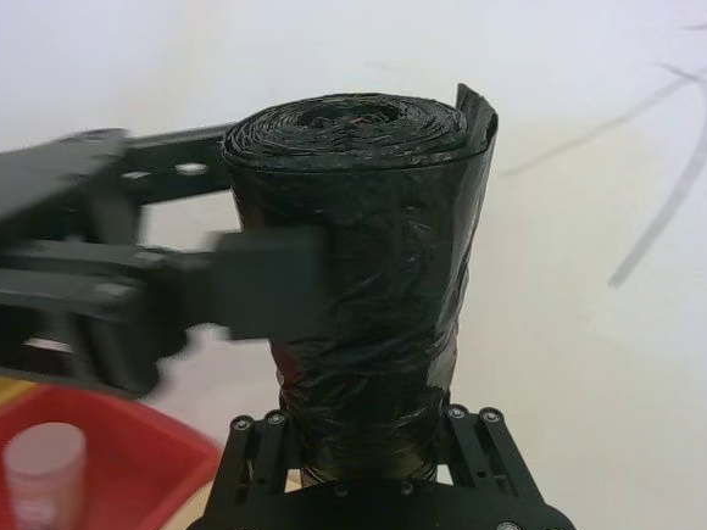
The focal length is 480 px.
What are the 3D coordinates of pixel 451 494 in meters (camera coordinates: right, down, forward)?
(0.022, 0.052, 0.107)

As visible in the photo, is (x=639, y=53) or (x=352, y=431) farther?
(x=639, y=53)

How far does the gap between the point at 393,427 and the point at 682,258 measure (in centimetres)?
20.9

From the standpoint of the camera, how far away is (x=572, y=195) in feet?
0.851

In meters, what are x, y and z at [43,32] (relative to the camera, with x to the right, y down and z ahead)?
(-0.226, -0.170, 0.344)

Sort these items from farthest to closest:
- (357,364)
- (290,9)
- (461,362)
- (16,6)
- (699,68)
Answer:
(16,6) > (461,362) > (290,9) > (699,68) > (357,364)

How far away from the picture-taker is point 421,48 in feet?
0.863

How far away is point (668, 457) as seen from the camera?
0.281 m

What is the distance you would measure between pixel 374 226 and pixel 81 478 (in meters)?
0.375

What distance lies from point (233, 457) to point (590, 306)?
22.0cm

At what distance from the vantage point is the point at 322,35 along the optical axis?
0.279 metres

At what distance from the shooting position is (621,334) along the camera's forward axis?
0.271 m

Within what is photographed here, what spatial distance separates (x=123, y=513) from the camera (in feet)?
1.268

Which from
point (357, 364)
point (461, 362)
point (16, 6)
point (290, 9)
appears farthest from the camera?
point (16, 6)

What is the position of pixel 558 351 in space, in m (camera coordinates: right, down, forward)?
(0.122, 0.051, 0.285)

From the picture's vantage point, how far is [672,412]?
27.3 centimetres

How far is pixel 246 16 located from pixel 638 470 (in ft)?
1.195

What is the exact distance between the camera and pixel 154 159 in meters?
0.129

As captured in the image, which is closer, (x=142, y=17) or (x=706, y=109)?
(x=706, y=109)

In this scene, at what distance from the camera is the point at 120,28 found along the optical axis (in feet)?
1.057

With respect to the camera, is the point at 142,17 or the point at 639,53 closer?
the point at 639,53

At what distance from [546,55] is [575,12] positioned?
22 millimetres

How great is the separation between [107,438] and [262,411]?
159 millimetres
